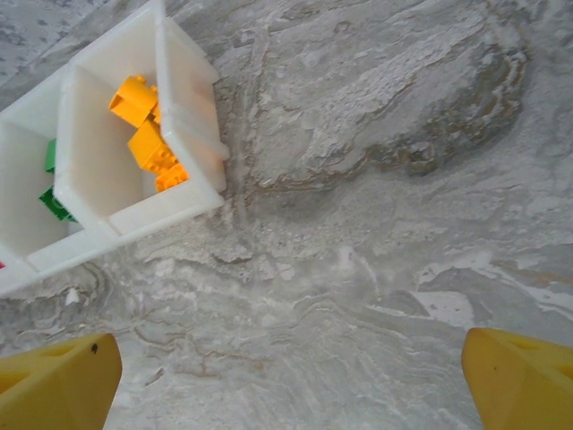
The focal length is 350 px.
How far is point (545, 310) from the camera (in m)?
0.184
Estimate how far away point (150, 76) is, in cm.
34.8
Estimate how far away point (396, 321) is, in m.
0.217
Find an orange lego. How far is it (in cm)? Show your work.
Pixel: (154, 156)
Opposite edges: (139, 129), (162, 171)
Size in the image = √((162 − 139)² + (171 − 129)²) = 48 px
Real size ≈ 4.6 cm
Depth = focal length × real size ÷ size in the image = 350 × 4.6 ÷ 48 = 33.5 cm
